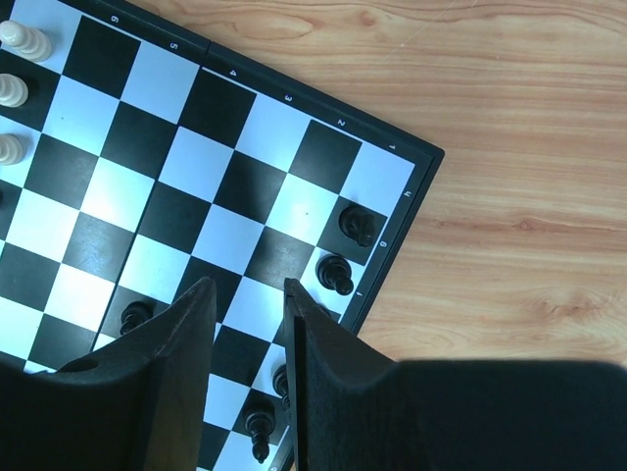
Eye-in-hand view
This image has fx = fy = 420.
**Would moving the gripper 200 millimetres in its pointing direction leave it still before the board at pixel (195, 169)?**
no

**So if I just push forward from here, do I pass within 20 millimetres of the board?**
no

